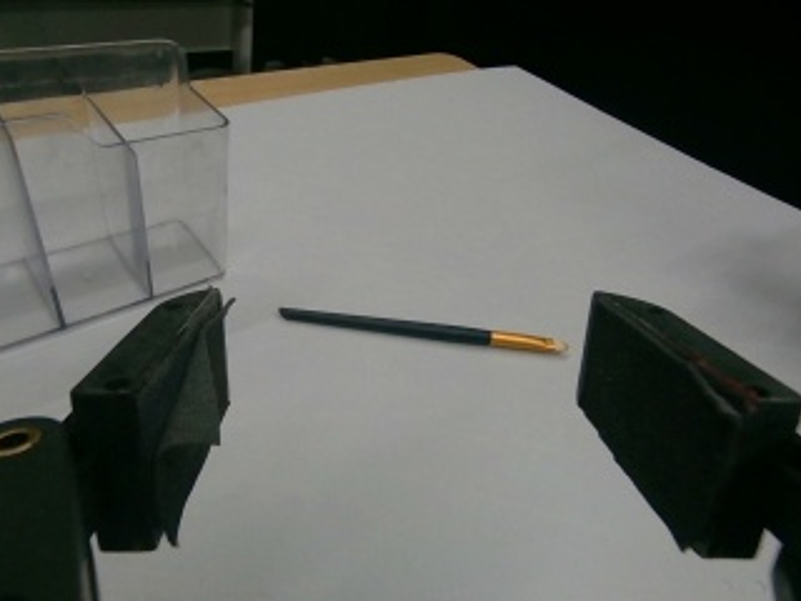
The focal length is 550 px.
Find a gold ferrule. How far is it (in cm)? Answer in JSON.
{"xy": [504, 339], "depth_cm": 28.2}
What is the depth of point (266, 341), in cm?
26.1
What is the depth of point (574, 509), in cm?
22.0
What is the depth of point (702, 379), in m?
0.07
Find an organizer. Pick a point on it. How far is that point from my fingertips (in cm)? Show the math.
Where the fingertips would meet: pixel (397, 336), depth ≈ 11.4 cm
Organizer: pixel (36, 156), depth ≈ 19.1 cm
Ahead = object depth - fingertip depth = 19.1 - 11.4 = 7.7 cm
Right of the fingertips ≈ -12.1 cm
Down from the fingertips ≈ -5.8 cm
Distance = sqrt(ahead^2 + right^2 + down^2) = sqrt(7.7^2 + (-12.1)^2 + (-5.8)^2) = 15.5 cm
